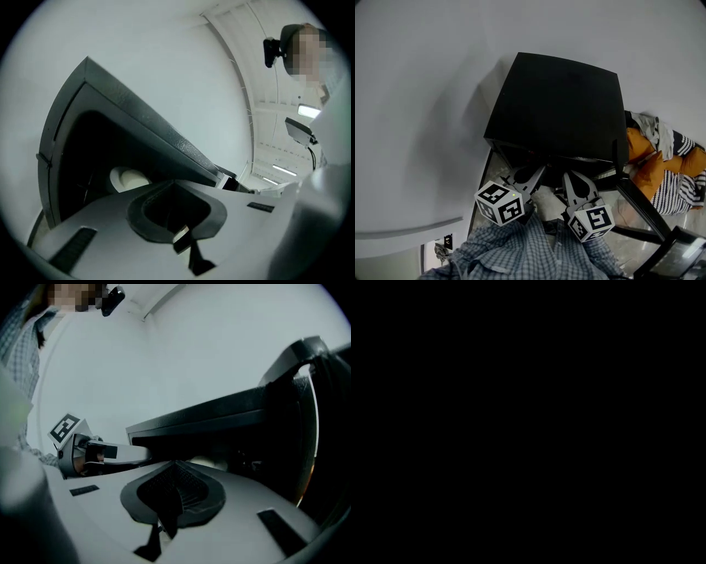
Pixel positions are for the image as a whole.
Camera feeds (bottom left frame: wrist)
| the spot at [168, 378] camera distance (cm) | 68.3 |
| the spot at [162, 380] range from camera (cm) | 72.6 |
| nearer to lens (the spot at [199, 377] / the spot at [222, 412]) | spot at [222, 412] |
